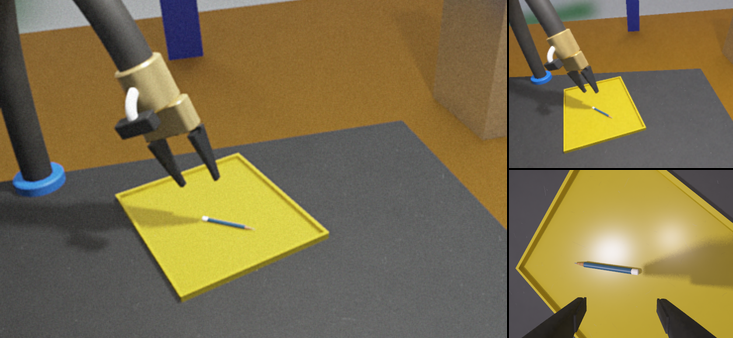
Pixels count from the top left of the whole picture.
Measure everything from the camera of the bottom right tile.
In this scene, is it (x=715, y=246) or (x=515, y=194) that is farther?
(x=515, y=194)

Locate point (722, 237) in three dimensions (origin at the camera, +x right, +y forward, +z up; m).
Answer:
(0.099, 0.156, 0.016)

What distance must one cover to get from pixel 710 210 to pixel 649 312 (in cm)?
13.1

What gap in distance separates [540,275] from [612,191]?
171mm

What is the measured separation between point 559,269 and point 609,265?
0.08 metres

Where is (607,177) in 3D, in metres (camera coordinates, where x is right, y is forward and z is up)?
(-0.016, 0.188, 0.090)

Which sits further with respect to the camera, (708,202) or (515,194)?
(515,194)

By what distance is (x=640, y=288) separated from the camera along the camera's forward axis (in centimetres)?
19.5

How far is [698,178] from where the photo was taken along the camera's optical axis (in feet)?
0.52

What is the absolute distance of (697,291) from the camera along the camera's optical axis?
0.17 meters

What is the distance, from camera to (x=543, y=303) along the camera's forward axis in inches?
10.34

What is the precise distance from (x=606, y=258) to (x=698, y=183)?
13.0 centimetres

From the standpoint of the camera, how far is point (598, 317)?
0.22 meters

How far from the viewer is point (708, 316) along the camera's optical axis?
6.77 inches

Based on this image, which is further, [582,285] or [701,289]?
[582,285]

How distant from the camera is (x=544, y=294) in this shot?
0.25 metres

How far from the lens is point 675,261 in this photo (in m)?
0.18
